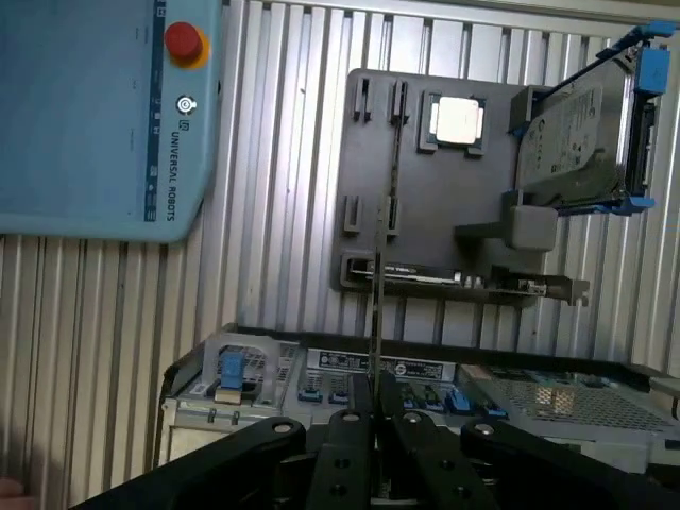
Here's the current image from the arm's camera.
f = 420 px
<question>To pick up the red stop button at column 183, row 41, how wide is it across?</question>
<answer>2.8 cm</answer>
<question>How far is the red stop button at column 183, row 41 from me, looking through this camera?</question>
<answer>34.6 cm</answer>
